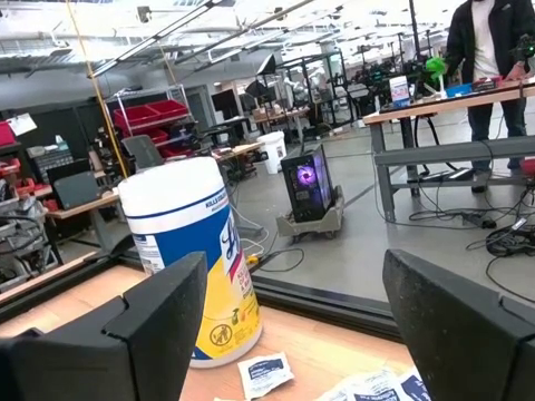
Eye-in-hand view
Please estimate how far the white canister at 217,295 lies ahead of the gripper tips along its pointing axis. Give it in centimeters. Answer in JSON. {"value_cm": 21.9}
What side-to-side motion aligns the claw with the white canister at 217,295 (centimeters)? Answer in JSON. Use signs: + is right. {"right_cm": -5.3}
